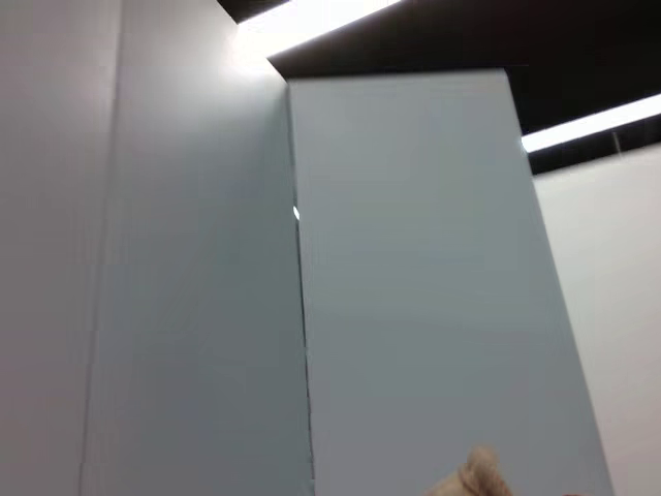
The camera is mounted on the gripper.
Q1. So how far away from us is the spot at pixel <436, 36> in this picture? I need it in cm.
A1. 267.2 centimeters

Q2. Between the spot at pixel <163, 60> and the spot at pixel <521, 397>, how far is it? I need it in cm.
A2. 67.1 centimeters

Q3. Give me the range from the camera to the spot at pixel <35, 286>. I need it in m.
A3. 0.519 meters

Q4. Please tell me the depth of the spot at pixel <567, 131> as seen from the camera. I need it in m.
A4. 3.113 meters

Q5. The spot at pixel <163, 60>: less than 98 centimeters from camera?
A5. Yes

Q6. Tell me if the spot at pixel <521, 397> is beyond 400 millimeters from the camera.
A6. Yes

